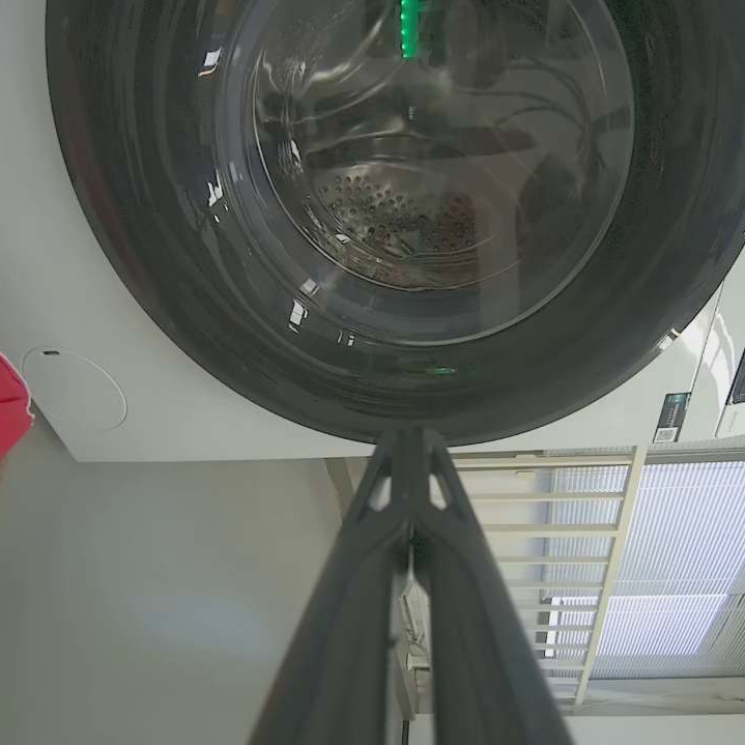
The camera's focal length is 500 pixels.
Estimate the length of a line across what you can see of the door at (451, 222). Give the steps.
Actual size ≈ 44.3 cm
Endpoints: (88, 222), (742, 222)
Size in the image = 742 - 88 = 654 px
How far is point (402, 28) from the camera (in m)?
0.34
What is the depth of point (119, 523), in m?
0.66
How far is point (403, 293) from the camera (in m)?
0.43
